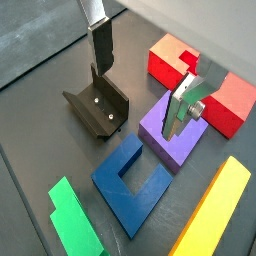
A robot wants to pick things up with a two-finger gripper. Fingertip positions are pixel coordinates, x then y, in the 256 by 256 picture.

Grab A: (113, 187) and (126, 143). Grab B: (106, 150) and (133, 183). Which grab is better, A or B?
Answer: B

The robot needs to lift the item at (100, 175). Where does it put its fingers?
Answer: [[105, 215], [129, 184]]

